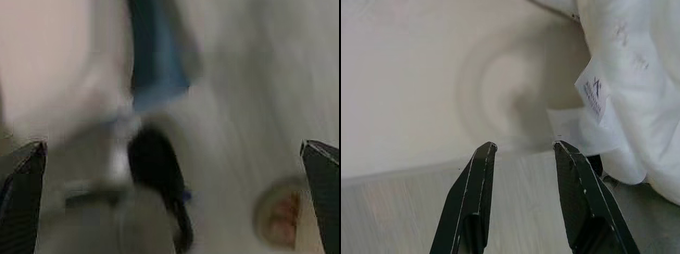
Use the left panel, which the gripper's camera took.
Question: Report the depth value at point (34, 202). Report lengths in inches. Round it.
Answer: 4 inches

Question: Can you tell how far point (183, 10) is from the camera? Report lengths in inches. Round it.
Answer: 27 inches

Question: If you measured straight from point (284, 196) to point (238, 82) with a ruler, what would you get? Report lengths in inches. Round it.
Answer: 8 inches

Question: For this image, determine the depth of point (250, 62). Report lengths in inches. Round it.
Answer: 28 inches

